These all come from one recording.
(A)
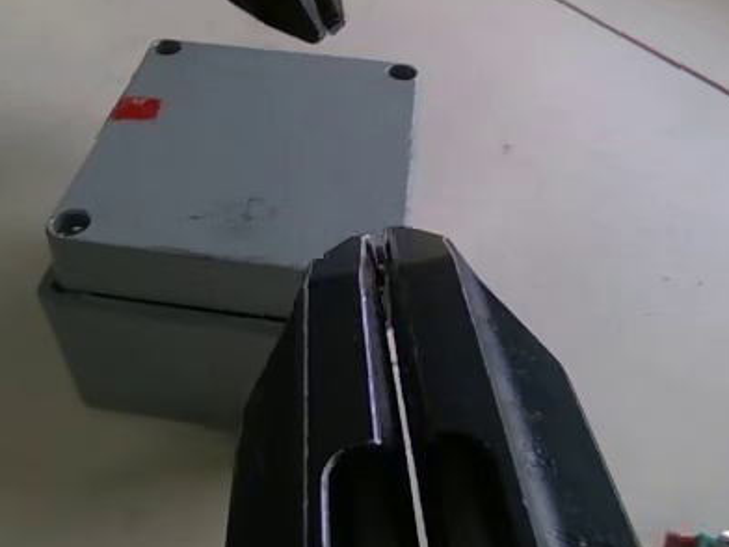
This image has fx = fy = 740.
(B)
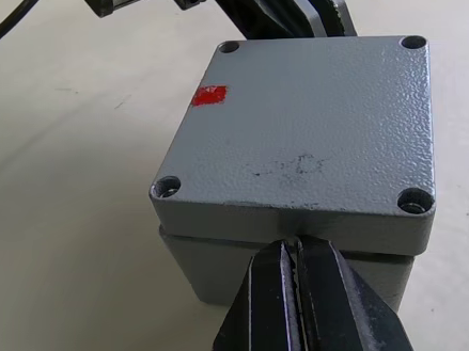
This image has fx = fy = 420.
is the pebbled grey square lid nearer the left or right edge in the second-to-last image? Left.
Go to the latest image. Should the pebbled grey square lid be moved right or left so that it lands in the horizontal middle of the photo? Left.
